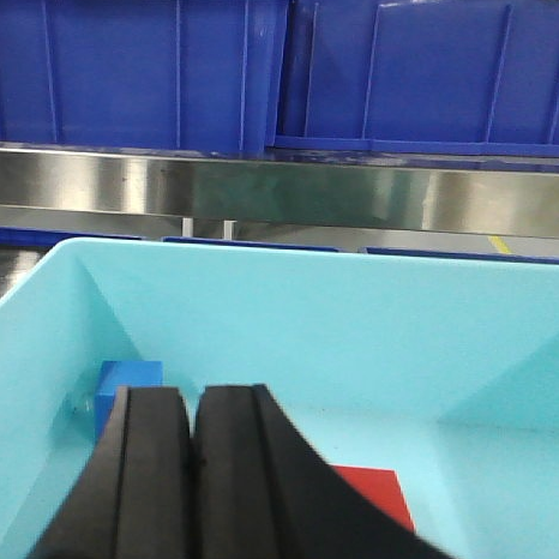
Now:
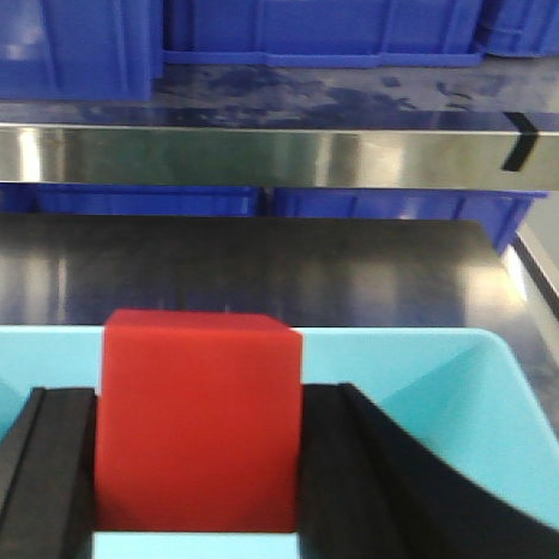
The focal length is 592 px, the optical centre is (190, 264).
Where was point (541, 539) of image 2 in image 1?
on the gripper
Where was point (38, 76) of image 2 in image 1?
[164, 133]
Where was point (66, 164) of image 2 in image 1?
[179, 197]
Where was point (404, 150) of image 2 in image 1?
[517, 192]
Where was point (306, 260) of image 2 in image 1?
hidden
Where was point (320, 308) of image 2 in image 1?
hidden
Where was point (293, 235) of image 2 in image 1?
hidden
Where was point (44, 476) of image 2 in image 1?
on the gripper
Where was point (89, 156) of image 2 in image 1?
[202, 190]
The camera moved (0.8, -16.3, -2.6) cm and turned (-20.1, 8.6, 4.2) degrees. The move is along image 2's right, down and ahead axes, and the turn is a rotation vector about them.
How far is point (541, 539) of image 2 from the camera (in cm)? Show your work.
Match in image 1: it moves with the camera, so can't triangulate
Estimated depth: about 7.0 cm
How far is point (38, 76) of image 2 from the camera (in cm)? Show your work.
Match in image 1: (164, 133)
Lens distortion: small
Without the rotation = (164, 133) rotated by (20.1, -8.6, -4.2) degrees = (41, -114)
Shift in y = -114 - 76 = -190 px
Pixels from centre = -114 - 264 = -378 px
Depth = (focal length * move down - pixels from centre * move ahead) / shift = (592 * (-16.3) - (-378) * (-2.6)) / (-190) = (-9649.6 - 982.8) / (-190) = -10632.4 / (-190) = 56.0 cm
